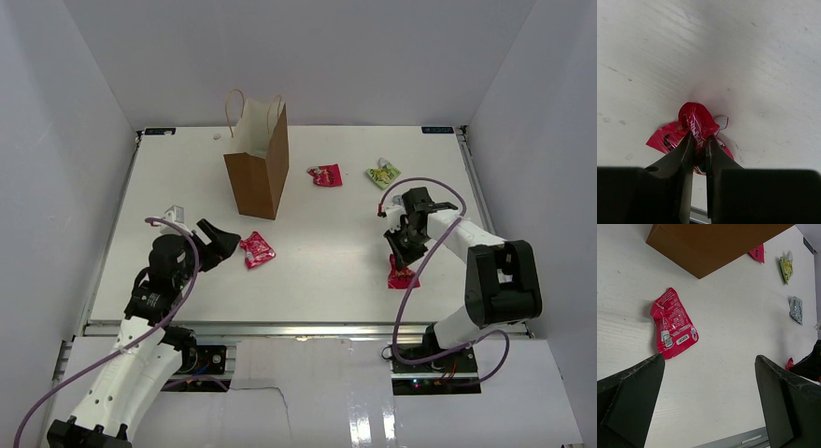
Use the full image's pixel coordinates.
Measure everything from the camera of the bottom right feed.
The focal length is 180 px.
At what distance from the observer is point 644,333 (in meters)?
0.278

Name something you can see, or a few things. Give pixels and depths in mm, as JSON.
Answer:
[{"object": "silver-grey packet", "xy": [795, 310], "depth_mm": 605}]

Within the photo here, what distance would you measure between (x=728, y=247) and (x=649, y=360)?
0.211 meters

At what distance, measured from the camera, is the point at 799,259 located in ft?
2.258

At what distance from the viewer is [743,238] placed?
244 mm

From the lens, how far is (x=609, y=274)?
254 millimetres

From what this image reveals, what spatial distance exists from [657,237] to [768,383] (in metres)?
0.268

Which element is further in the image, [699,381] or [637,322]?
[699,381]

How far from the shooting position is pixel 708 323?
0.362m

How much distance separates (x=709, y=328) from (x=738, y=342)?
88 mm

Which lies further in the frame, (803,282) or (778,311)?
(803,282)

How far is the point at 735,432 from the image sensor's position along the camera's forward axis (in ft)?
1.252

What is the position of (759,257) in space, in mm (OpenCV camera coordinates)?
(136, -212, 492)

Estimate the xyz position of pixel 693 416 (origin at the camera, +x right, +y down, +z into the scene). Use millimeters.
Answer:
(-27, 140, 320)

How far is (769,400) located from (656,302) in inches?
9.33

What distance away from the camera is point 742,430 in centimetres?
39.6

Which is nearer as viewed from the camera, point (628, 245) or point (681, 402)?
point (628, 245)

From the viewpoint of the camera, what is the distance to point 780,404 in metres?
0.088
